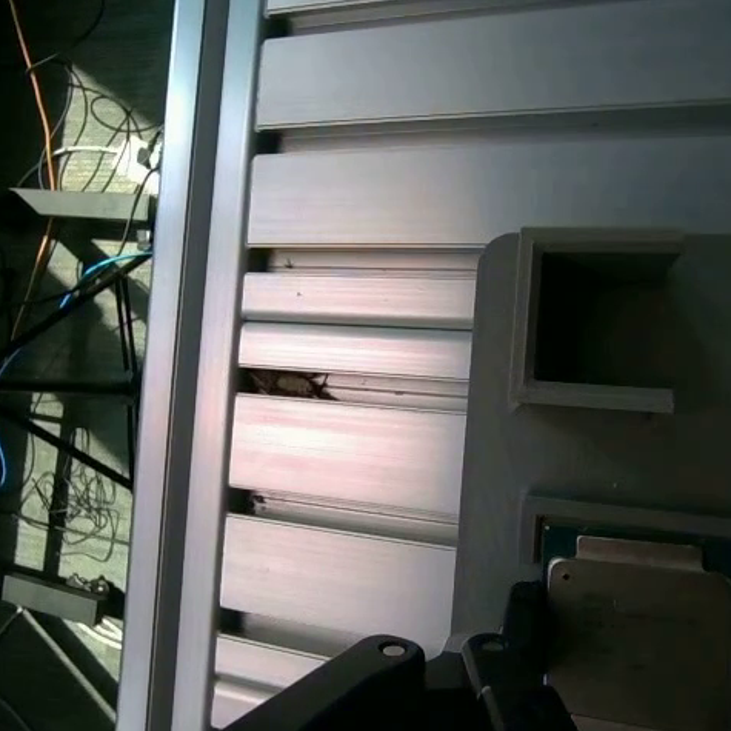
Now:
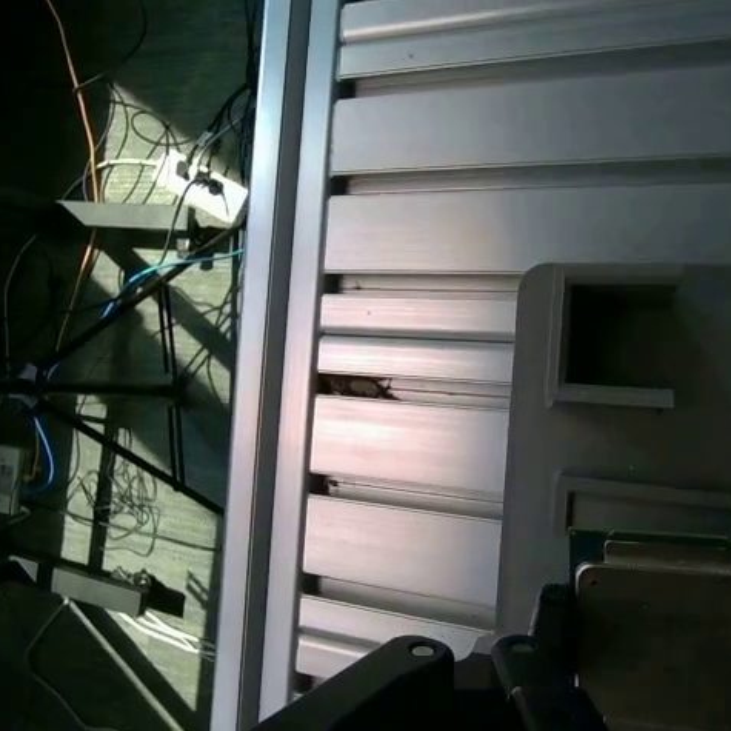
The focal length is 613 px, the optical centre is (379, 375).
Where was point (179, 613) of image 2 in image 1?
hidden
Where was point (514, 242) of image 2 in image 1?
[475, 208]
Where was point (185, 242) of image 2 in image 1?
[146, 233]
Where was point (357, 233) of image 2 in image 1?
[287, 198]
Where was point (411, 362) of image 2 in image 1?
[350, 354]
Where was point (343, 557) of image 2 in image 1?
[267, 590]
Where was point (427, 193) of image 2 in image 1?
[370, 150]
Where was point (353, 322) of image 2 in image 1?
[281, 306]
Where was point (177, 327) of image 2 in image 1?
[137, 322]
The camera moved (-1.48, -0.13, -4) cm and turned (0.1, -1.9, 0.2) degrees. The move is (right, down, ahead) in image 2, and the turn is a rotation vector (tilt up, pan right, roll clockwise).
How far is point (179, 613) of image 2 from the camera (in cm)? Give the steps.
Same point in image 1: hidden, so can't triangulate
Estimated depth: about 103.4 cm
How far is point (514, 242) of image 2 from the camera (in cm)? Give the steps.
Same point in image 1: (475, 208)
Lens distortion: small
With the camera's turn undone = (475, 208) rotated by (-0.1, 1.9, -0.2) degrees = (495, 208)
Disparity in y = 208 - 242 = -34 px
Pixels from centre = 208 - 375 = -167 px
Depth = (focal length * move down - pixels from centre * move ahead) / disparity = (613 * (-0.13) - (-167) * (-4)) / (-34) = (-79.69 - 668) / (-34) = -747.69 / (-34) = 22.0 cm
